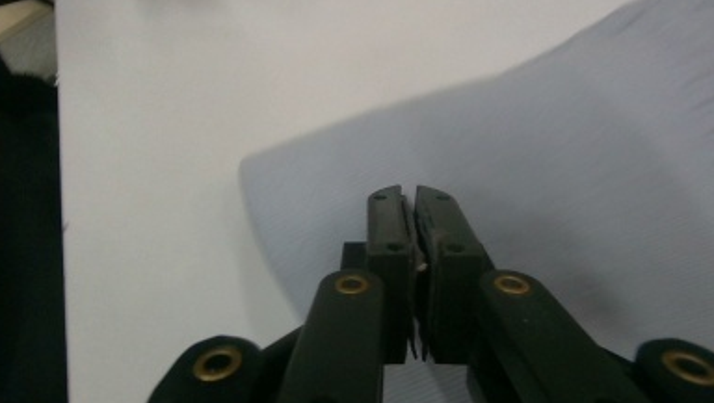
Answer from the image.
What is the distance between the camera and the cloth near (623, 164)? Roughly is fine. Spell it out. Fifteen centimetres.
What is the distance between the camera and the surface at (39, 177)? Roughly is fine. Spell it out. Twenty centimetres.
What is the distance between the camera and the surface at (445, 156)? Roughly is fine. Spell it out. Seventeen centimetres.
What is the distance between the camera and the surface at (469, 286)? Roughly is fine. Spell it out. Eight centimetres.
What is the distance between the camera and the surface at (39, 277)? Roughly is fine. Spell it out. Seventeen centimetres.
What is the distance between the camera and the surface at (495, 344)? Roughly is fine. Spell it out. Six centimetres.
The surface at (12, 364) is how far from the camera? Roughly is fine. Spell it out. Fifteen centimetres.
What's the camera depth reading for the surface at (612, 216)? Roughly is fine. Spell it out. Thirteen centimetres.
